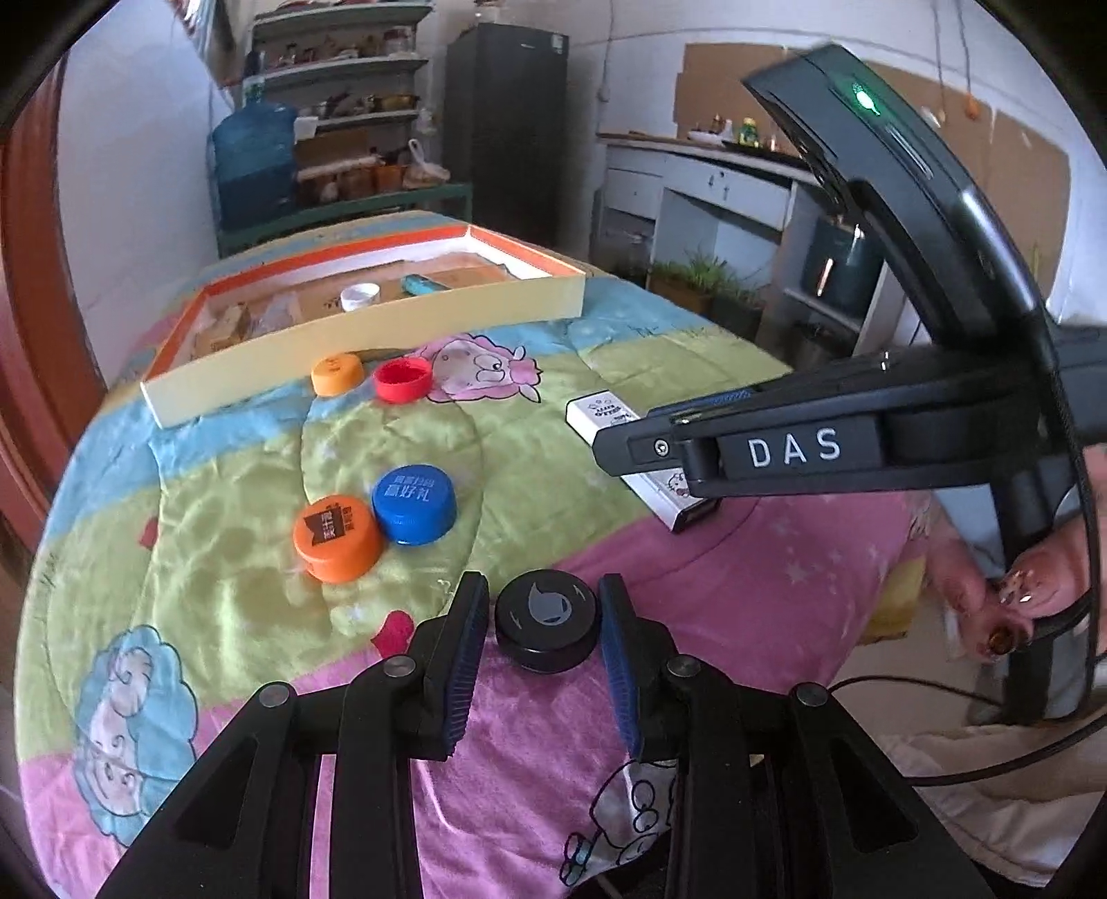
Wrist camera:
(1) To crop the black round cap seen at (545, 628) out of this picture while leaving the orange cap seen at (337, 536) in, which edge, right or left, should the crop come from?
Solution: right
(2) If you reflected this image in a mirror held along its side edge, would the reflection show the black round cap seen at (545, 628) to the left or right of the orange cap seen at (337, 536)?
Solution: left
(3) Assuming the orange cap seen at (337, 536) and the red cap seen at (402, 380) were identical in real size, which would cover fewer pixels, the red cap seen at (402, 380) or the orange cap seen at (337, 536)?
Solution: the red cap
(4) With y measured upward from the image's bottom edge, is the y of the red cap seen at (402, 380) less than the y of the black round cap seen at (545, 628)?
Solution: no
